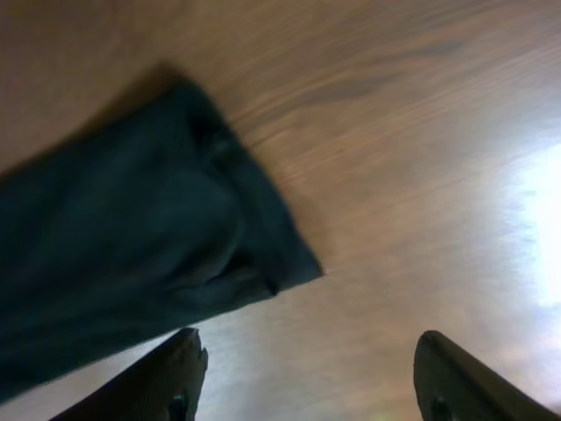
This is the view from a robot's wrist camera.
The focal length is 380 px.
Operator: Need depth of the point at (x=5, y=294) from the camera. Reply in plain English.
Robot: I'd estimate 0.334 m.
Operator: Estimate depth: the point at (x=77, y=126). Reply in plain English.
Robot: Looks like 0.263 m.
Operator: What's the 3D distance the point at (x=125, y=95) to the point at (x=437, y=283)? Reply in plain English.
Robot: Around 0.245 m, point to point.
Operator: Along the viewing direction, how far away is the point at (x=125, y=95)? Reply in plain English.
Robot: Approximately 0.247 m.
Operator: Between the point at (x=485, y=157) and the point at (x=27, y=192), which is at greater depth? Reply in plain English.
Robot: The point at (x=27, y=192), I'd say.
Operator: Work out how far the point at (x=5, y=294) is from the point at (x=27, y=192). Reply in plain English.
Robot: The distance is about 0.103 m.
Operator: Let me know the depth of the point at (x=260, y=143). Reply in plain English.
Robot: Approximately 0.243 m.
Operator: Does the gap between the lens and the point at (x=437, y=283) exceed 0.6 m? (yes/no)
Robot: no
